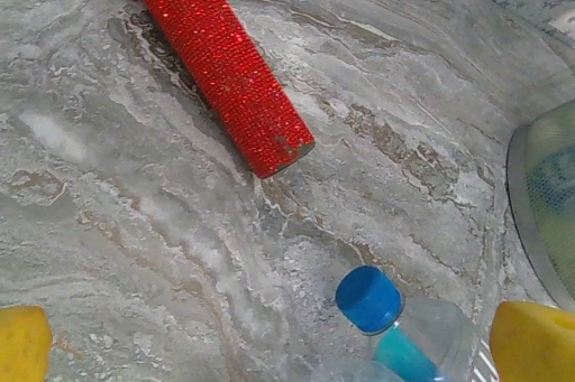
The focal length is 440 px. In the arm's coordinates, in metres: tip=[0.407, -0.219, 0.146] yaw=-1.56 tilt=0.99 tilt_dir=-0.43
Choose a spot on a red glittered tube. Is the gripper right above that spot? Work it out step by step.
Red glittered tube: pixel (207, 35)
Going straight down, the gripper lands at: (110, 341)
Offset right in the image ≈ 0.018 m
Offset up in the image ≈ 0.145 m
Image right, in the arm's axes = (cos(yaw), sin(yaw)) = (cos(-1.56), sin(-1.56)) = (0.011, -1.000)
Image up, in the arm's axes = (-sin(yaw), cos(yaw)) = (1.000, 0.011)
Move = offset right × image right + offset up × image up = 0.018 × (0.011, -1.000) + 0.145 × (1.000, 0.011) = (0.145, -0.016) m
Target = tip + move = (0.407, -0.219) + (0.145, -0.016) = (0.552, -0.235) m
Distance to move = √(0.145² + (-0.016)²) = 0.146 m
Lined up (within 0.02 m)? 0.146 ≥ 0.02, so no
